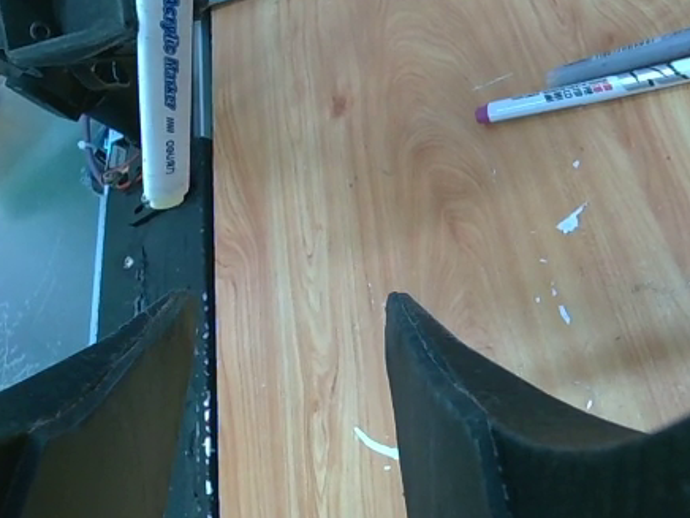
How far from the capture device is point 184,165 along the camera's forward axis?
6.80 inches

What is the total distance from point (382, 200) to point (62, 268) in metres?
0.334

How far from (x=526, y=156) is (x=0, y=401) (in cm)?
26.9

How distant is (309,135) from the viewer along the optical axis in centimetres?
40.1

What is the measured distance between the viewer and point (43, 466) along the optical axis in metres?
0.067

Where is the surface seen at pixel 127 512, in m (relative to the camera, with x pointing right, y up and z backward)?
(-0.035, -0.040, -0.098)

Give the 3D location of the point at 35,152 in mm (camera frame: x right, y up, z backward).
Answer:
(-342, 117, -656)

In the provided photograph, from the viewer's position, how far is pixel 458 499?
7.9cm

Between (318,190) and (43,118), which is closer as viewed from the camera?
(318,190)

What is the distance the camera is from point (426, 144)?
34.1cm

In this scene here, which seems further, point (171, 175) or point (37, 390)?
point (171, 175)

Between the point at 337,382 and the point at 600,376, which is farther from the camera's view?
the point at 337,382

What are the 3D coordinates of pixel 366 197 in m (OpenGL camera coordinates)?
(0.012, 0.036, -0.356)

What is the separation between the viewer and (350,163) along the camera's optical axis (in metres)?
0.371

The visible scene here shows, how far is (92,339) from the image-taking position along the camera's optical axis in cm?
47.2

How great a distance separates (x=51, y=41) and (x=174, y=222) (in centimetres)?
29.3

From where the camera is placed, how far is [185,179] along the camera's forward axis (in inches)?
7.05

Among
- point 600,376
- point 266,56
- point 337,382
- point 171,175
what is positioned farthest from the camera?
point 266,56

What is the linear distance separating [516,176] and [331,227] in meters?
0.113

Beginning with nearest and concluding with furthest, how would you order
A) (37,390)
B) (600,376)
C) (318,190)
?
(37,390), (600,376), (318,190)

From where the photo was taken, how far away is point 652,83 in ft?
0.884

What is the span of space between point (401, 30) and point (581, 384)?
237 mm

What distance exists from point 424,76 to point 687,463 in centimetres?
34.2
